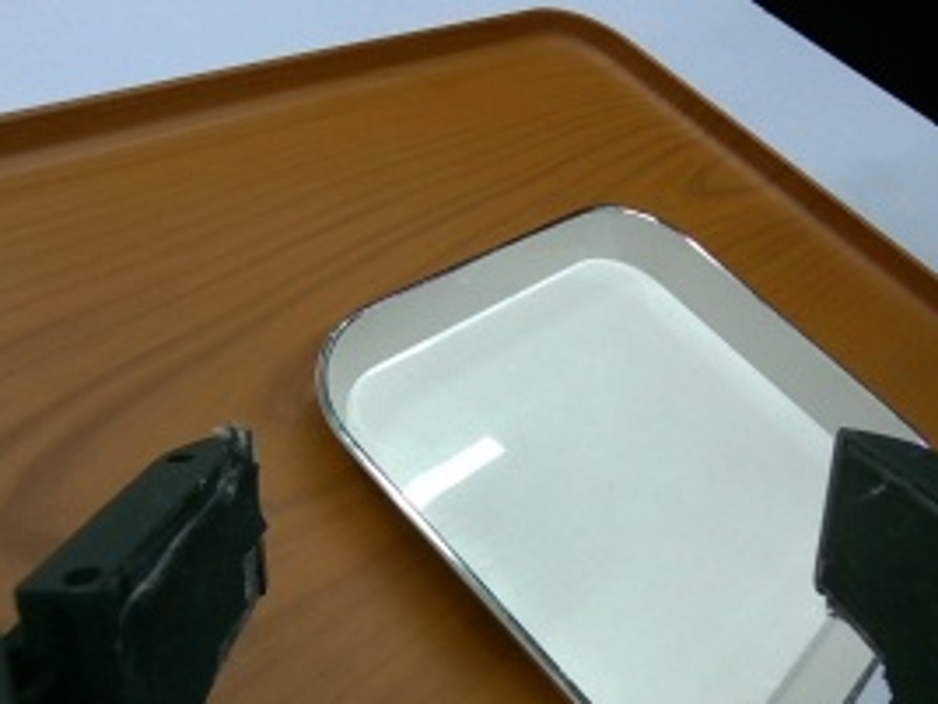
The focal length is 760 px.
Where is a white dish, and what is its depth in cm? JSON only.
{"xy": [589, 411], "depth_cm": 23.2}
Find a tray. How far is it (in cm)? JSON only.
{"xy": [54, 285], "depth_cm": 20.4}
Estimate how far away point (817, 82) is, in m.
0.425
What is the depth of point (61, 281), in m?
0.205
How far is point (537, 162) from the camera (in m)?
0.301
